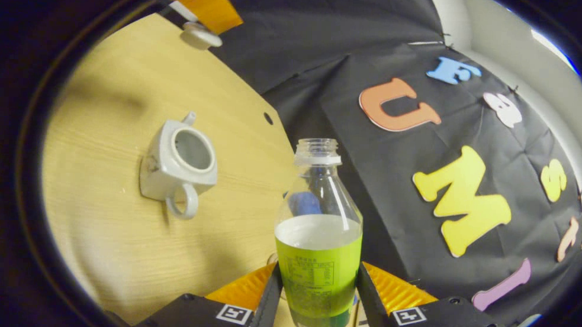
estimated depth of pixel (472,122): 0.508 metres
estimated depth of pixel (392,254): 0.443 metres
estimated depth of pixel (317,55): 0.873 metres
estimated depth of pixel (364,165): 0.613 metres
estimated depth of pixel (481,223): 0.341 metres
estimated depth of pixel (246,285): 0.092 metres
